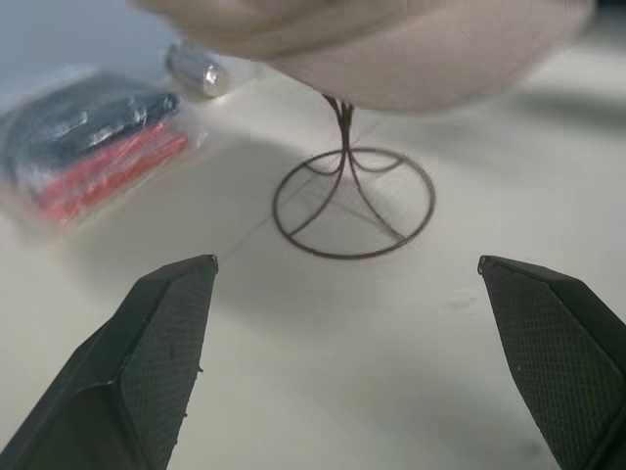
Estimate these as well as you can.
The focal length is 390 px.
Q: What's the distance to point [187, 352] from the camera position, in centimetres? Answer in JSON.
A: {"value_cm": 8}
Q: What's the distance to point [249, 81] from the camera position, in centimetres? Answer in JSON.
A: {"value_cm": 55}
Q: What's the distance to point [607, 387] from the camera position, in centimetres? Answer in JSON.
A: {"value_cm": 6}
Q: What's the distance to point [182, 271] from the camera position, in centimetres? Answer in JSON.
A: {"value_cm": 8}
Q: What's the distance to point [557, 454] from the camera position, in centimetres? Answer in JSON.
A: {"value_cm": 7}
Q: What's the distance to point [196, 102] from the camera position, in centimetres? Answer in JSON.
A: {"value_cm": 54}
